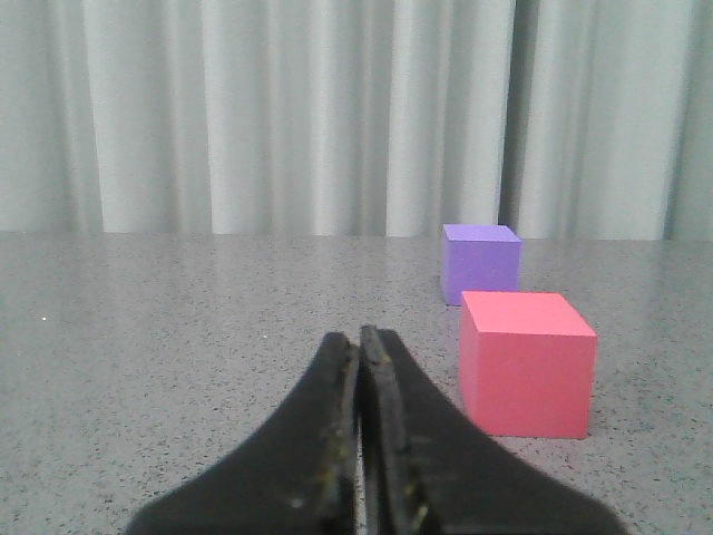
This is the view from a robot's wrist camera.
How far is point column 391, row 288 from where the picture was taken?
0.52m.
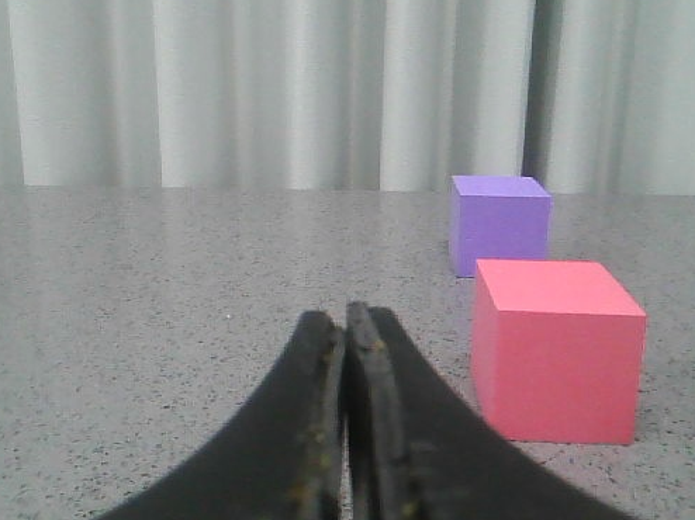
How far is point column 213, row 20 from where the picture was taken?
0.67m.
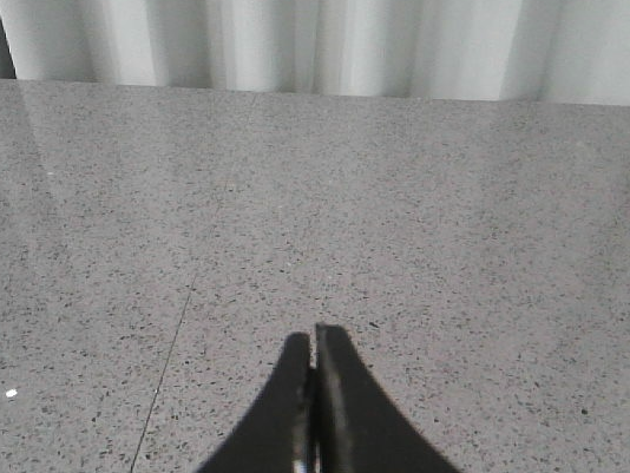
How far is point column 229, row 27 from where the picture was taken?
0.65m.
